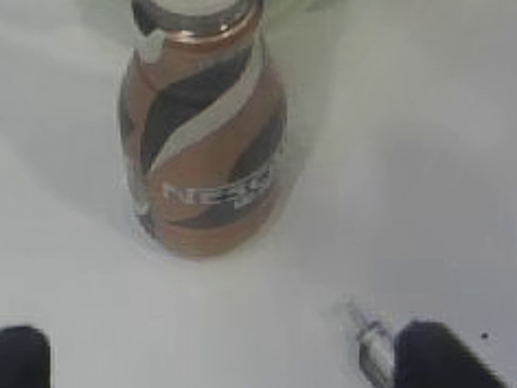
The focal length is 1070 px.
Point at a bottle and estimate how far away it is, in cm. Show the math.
Position in the image: (202, 108)
Endpoints: (128, 72), (274, 72)
Apparent span = 274 - 128 = 146 px
True span ≈ 4.5 cm
Depth = focal length * true span / apparent span = 1070 * 4.5 / 146 = 33.0 cm
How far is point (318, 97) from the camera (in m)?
0.445
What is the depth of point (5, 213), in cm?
42.2
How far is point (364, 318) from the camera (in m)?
0.397
